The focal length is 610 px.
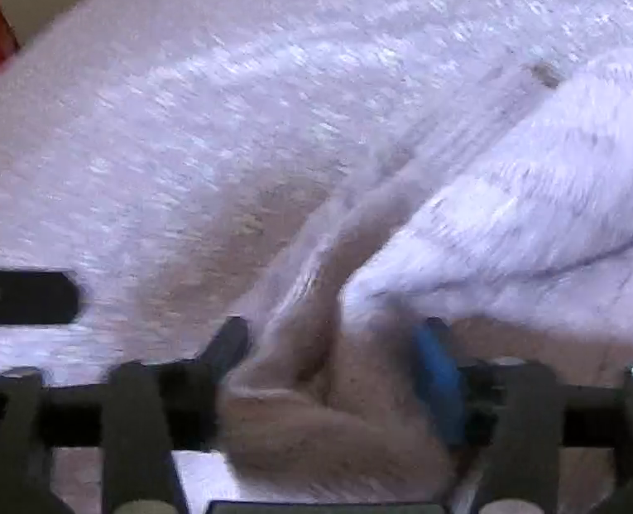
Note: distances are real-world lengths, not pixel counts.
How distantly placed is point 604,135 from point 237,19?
1.246 ft

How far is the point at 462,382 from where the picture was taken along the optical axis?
0.103 metres

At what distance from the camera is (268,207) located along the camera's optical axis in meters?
0.301

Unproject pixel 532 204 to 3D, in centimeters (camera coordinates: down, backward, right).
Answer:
(-1.3, -15.2, 5.6)

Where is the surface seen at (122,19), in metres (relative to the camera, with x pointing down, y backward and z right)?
(-0.238, -0.575, -0.201)

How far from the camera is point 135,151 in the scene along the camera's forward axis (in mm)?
384

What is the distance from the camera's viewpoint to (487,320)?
17.5 centimetres

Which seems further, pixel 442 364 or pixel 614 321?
pixel 614 321

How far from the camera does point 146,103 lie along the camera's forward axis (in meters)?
0.422

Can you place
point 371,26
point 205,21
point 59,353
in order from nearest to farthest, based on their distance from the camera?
point 59,353 → point 371,26 → point 205,21

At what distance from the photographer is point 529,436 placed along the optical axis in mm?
75

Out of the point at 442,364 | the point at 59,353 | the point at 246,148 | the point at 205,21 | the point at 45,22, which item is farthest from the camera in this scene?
the point at 45,22

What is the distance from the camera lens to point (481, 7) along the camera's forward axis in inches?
14.09

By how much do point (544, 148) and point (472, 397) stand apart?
8.3 cm

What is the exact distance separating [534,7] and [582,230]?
0.783ft

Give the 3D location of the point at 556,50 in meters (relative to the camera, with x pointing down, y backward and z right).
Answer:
(-0.110, -0.306, 0.132)

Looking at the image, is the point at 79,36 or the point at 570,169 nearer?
the point at 570,169

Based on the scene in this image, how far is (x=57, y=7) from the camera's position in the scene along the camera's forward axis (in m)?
1.499

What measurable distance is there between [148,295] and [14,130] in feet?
0.986

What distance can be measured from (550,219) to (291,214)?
0.156 m

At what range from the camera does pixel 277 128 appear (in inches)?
13.48

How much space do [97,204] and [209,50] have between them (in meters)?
0.161
